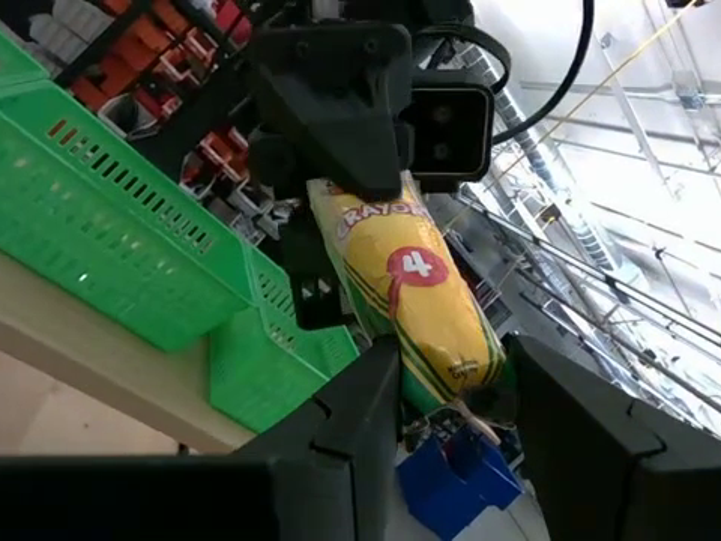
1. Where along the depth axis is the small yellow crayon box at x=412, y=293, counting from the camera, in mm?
121 mm
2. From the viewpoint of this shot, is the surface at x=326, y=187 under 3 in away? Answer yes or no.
no
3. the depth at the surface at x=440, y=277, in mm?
123 mm
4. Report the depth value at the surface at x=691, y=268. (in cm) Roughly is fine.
380 cm
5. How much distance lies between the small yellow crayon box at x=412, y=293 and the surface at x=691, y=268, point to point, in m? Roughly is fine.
4.61 m
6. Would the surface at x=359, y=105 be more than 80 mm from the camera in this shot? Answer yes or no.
yes
